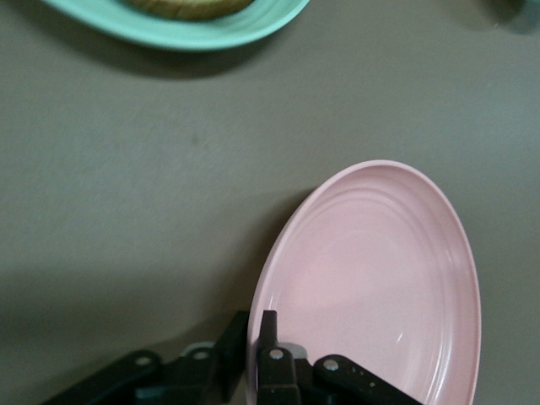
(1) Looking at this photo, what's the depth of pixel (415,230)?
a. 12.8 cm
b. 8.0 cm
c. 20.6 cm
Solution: c
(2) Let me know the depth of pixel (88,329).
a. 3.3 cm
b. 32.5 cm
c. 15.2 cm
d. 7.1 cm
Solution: c
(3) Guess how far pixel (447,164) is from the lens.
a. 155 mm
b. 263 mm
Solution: b
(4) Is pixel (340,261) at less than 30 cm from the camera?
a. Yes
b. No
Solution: a
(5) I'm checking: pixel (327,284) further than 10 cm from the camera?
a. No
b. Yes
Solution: b
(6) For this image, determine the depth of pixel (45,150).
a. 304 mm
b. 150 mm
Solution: b
